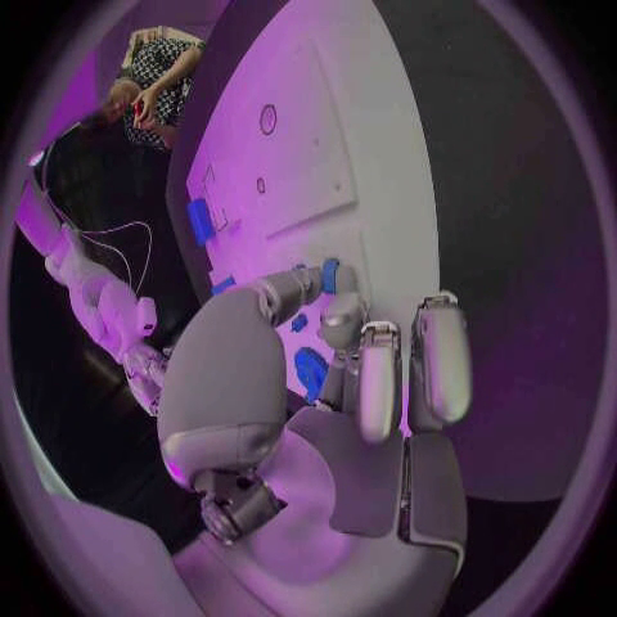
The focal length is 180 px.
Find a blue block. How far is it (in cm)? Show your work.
Pixel: (202, 225)
Endpoints: (195, 199), (206, 239)
Span in the image = sqrt((206 - 195)^2 + (239 - 199)^2) = 41 px
Actual span ≈ 6.0 cm
Distance = focal length * actual span / span in the image = 180 * 6.0 / 41 = 26.3 cm
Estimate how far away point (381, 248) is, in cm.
11.2
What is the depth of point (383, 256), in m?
0.113
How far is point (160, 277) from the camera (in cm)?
55.2
